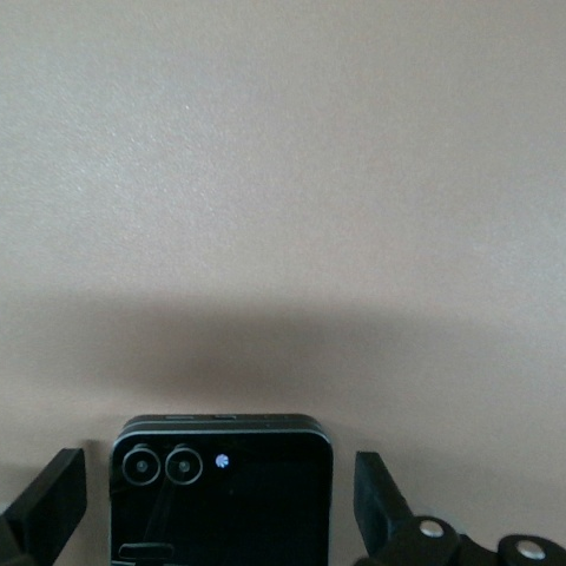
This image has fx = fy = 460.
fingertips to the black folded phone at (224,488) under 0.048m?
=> yes
